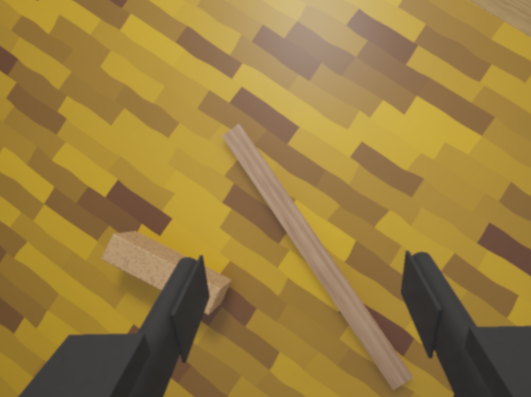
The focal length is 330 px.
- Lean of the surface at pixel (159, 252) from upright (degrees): 1
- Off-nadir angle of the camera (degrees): 10
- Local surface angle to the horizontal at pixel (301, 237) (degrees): 0
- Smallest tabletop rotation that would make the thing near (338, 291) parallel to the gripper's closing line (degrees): 57
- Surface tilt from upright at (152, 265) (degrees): 90
